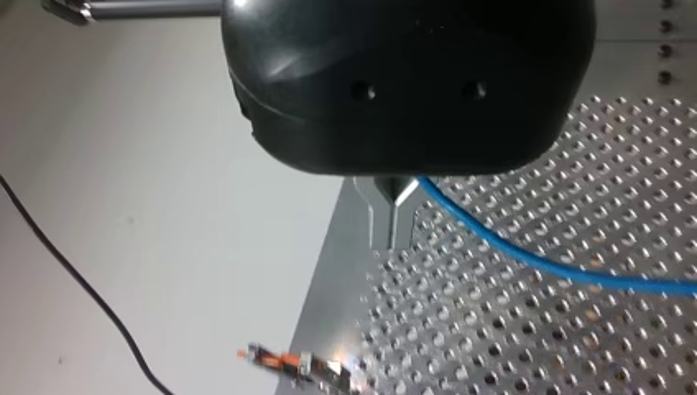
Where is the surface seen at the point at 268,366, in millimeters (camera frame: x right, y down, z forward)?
(-38, 69, 224)

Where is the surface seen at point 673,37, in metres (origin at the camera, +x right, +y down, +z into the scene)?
(0.279, -0.154, 0.437)

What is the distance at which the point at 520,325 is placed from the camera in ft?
1.164

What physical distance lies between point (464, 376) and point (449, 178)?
163mm

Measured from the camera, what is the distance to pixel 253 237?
0.466m

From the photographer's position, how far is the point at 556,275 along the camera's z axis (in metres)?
0.365

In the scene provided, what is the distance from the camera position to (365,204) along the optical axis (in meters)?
0.438

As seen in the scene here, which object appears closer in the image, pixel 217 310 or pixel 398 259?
pixel 398 259

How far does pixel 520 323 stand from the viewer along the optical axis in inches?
13.98

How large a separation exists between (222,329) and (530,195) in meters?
0.280

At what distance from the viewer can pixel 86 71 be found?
66.8cm

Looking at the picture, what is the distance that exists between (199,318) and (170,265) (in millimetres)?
70

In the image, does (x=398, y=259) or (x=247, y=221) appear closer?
(x=398, y=259)

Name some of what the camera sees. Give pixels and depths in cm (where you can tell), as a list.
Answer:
- orange clip (283, 361): 21.9 cm
- black wire (76, 277)
- blue cable (526, 254)

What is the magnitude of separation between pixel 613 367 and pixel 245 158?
376 mm

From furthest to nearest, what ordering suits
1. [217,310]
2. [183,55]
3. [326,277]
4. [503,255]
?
[183,55]
[217,310]
[326,277]
[503,255]

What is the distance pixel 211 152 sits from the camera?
53.8 centimetres

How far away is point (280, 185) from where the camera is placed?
48.8cm
